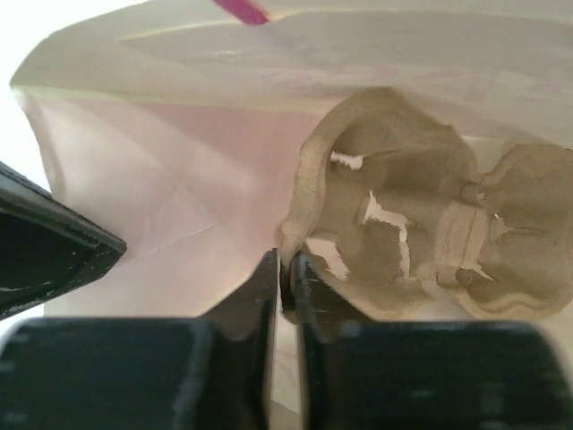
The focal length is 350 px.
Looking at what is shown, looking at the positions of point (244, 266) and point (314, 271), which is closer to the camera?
point (314, 271)

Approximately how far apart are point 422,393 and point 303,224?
0.308 feet

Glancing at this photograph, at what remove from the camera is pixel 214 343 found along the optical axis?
40mm

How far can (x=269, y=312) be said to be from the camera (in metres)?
0.094

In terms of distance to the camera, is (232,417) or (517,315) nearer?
(232,417)

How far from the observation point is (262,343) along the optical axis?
0.079 metres

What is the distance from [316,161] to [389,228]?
0.276ft

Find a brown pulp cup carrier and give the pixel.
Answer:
(421,233)

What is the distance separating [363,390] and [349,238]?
145mm

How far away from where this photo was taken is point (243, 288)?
10.1 centimetres

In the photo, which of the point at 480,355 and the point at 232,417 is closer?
the point at 480,355

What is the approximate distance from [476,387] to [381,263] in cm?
15.5

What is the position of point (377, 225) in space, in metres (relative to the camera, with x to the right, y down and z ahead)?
(0.046, 0.004, 0.185)

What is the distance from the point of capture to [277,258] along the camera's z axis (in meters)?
0.133

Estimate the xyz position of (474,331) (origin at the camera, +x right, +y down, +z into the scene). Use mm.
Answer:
(18, 11, 34)

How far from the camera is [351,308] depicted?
8.6 cm

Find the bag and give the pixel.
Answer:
[161, 161]

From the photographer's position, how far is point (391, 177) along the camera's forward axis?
177 mm

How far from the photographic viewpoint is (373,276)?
0.180 m
